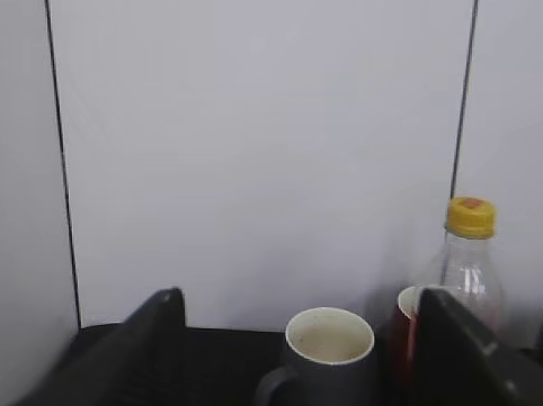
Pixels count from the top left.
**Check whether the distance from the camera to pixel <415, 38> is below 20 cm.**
Nope

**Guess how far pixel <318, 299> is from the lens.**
It's about 60.3 cm away.

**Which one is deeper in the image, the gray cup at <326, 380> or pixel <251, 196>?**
That's pixel <251, 196>.

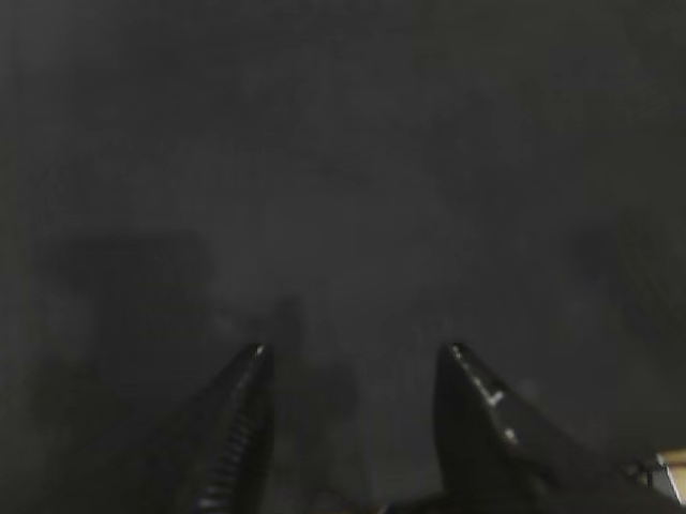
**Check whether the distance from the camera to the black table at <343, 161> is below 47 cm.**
Yep

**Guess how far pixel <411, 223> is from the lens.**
It's about 28.5 cm away.

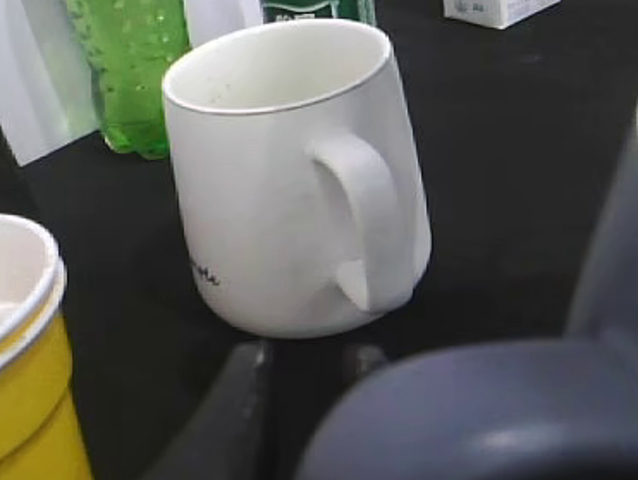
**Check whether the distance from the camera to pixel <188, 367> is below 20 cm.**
Nope

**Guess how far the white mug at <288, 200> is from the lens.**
It's about 26.5 cm away.

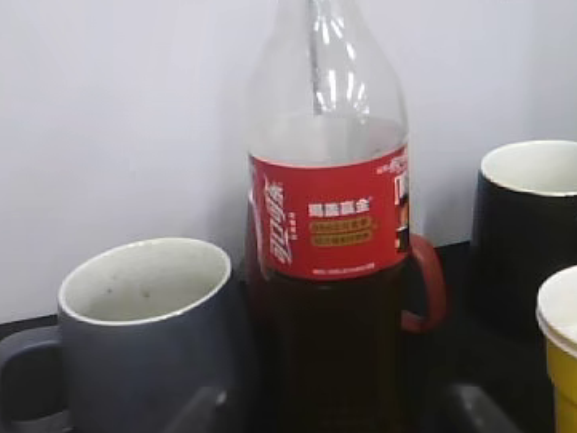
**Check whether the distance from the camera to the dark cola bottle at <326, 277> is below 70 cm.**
Yep

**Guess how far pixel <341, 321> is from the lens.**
It's about 28.7 cm away.

